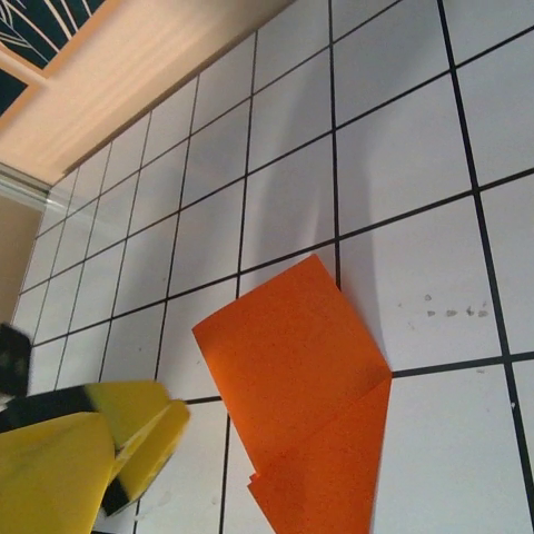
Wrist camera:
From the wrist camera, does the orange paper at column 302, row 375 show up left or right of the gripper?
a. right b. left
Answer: b. left
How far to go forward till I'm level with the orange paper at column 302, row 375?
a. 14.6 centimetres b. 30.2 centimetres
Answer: a. 14.6 centimetres
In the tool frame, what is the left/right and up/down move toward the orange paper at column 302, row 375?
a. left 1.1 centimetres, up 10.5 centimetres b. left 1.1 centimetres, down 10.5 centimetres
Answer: b. left 1.1 centimetres, down 10.5 centimetres
